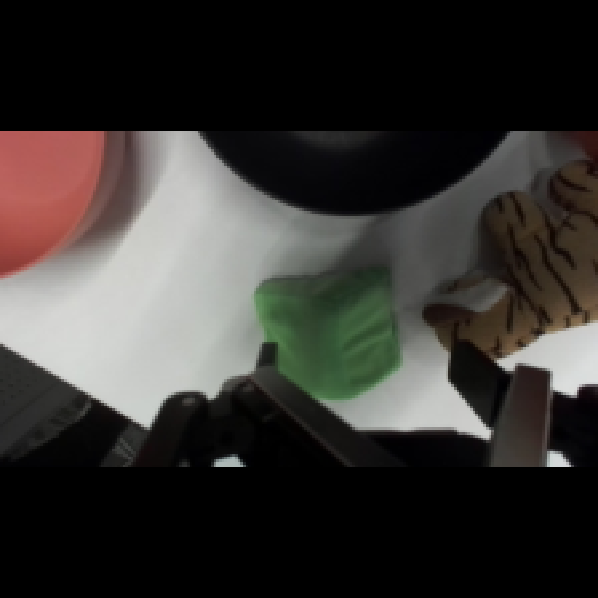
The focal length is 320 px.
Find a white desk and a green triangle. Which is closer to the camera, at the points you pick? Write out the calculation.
White desk: at (188, 294), depth ≈ 23.4 cm
Green triangle: at (329, 332), depth ≈ 19.4 cm
Depths: 19.4 < 23.4
Closer to the camera: green triangle
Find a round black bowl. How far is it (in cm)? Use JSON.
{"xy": [353, 166], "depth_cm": 20.3}
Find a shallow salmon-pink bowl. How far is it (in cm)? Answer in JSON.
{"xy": [54, 193], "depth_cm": 21.3}
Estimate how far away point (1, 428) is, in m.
0.699
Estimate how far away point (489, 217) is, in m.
0.213
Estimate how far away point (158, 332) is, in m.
0.241
